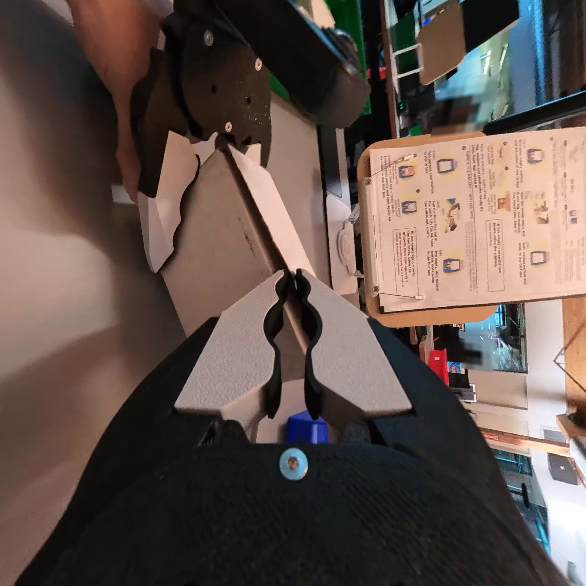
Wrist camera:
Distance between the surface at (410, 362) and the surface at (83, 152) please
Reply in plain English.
About 24.6 centimeters.

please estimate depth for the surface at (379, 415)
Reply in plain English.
6.3 centimeters from the camera.

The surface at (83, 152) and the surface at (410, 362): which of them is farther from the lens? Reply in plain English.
The surface at (83, 152) is further.

